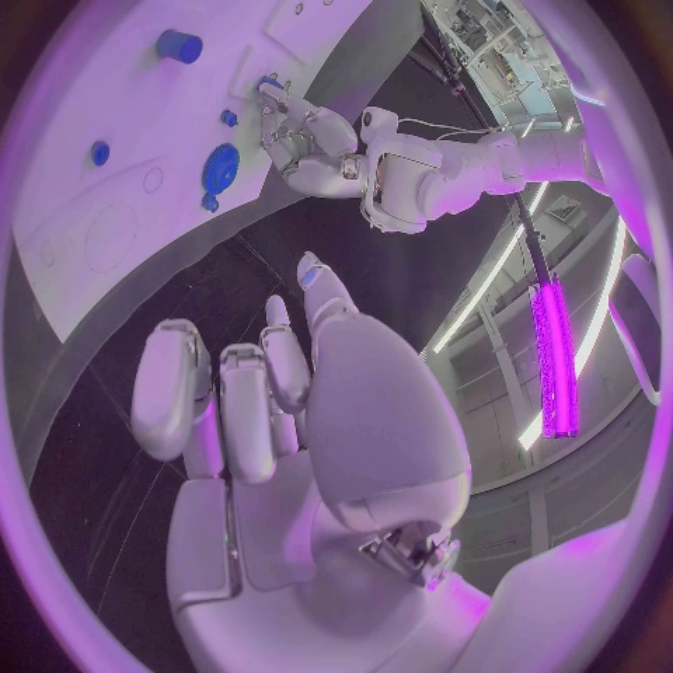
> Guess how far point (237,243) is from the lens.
0.892 m
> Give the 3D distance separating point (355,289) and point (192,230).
0.986 m
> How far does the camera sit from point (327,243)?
1.040 m
